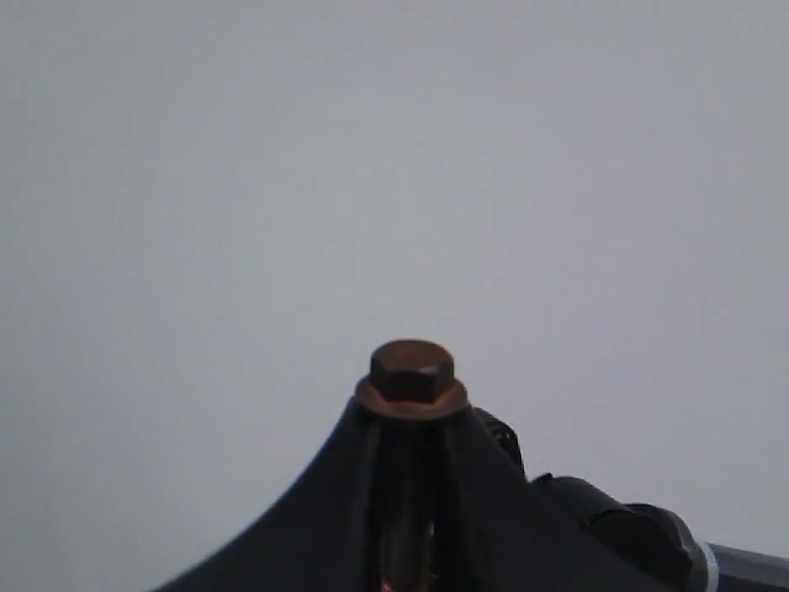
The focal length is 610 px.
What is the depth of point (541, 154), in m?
0.57
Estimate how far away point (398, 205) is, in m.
0.57
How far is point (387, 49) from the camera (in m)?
0.55
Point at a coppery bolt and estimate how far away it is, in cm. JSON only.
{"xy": [409, 369], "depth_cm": 10.6}
